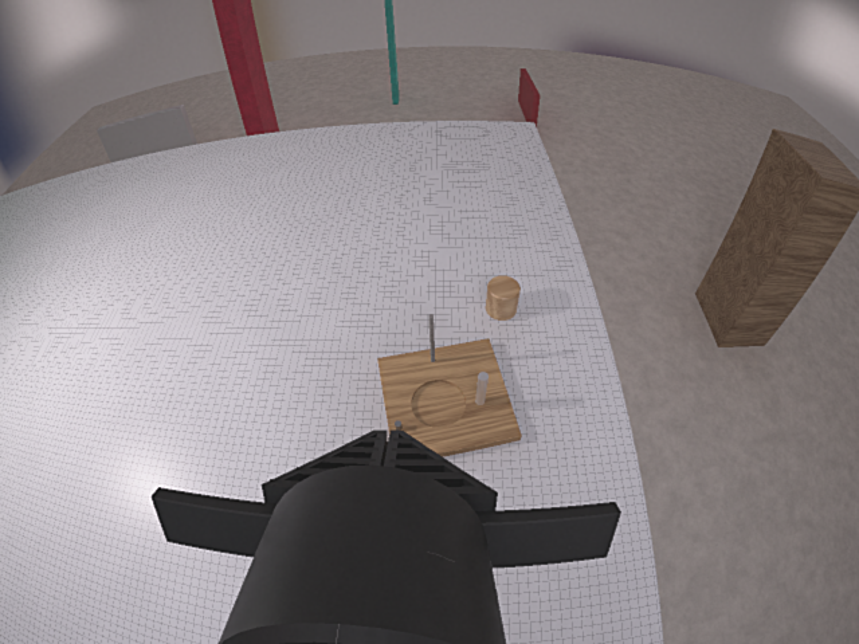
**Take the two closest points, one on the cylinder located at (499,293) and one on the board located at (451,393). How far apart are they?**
32 millimetres.

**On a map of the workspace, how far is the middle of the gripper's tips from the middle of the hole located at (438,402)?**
129 millimetres.

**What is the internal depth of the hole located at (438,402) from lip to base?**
4 millimetres.

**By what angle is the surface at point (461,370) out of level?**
0°.

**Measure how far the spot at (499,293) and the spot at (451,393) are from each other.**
115 millimetres.

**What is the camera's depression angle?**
51°.

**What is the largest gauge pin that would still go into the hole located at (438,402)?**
50 millimetres.

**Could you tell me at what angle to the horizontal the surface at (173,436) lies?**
0°.

